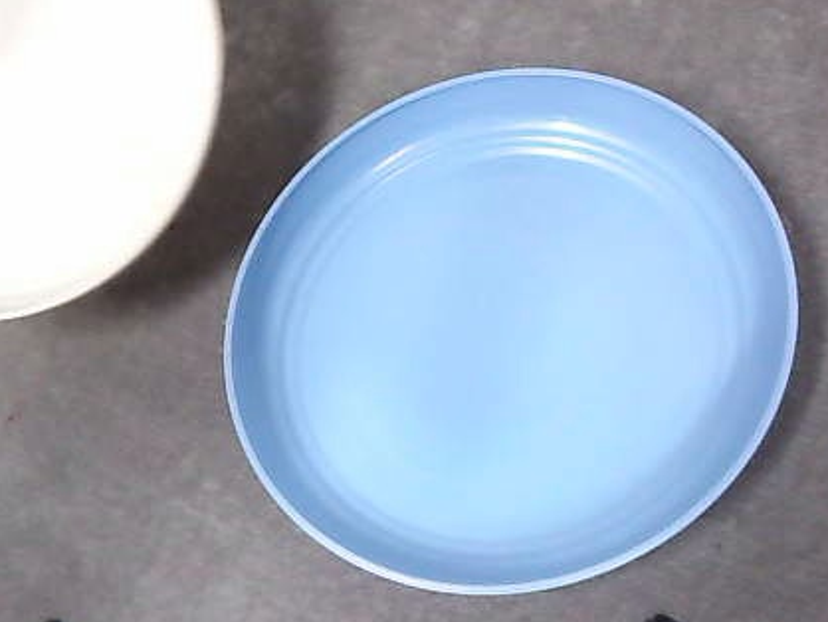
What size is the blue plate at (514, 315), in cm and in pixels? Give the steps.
Real size ≈ 19.7 cm
Edges: (226, 331), (795, 331)
Size in pixels = 795 − 226 = 569 px
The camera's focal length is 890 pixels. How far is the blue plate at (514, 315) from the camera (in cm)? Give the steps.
Depth = focal length × real size ÷ size in pixels = 890 × 19.7 ÷ 569 = 30.8 cm
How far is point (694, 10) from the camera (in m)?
0.359
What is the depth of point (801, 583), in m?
0.285
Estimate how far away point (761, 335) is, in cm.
29.4
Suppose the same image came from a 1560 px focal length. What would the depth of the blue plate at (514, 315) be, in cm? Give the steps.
Depth = focal length × real size ÷ size in pixels = 1560 × 19.7 ÷ 569 = 54.0 cm
